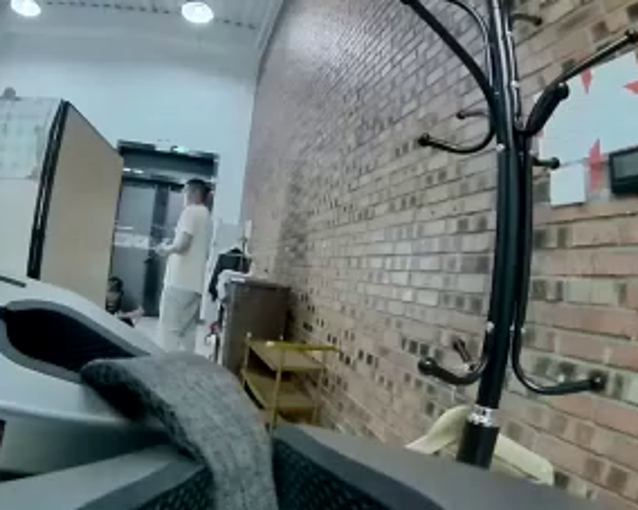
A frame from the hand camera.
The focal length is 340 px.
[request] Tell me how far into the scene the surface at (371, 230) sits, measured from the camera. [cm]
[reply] Around 155 centimetres.
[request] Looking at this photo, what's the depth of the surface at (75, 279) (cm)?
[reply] Around 157 centimetres.
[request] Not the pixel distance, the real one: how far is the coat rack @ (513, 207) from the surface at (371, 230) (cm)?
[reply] Around 112 centimetres.
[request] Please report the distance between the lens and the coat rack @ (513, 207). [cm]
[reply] Around 43 centimetres.
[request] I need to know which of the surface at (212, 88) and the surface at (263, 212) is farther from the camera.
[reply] The surface at (212, 88).
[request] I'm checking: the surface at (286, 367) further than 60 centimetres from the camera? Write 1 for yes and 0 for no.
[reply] 1
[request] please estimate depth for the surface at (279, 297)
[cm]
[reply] Around 230 centimetres.
